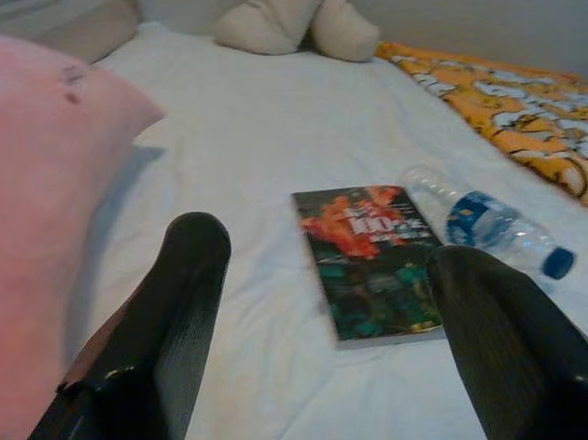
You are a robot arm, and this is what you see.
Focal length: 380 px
At what distance from the camera does the book seen at x=370, y=256 appear, in inches? Roughly is fine. Don't use digits.
Answer:
fifteen inches
whats closer to the camera point x=223, y=155 or point x=420, y=90
Answer:
point x=223, y=155
Does the camera see point x=31, y=412 from a shorter distance than point x=176, y=137? True or false?
Answer:
true
Report the depth value at point x=163, y=197. [inches] Roughly is fine. Don't use digits.
Answer:
seventeen inches
Work out whether point x=112, y=86 or point x=157, y=55 is the more distant one.
Answer:
point x=157, y=55
Say how far the book seen at x=370, y=256 is from point x=223, y=155. [inches] Roughly is fine. Don't use digits.
Answer:
ten inches
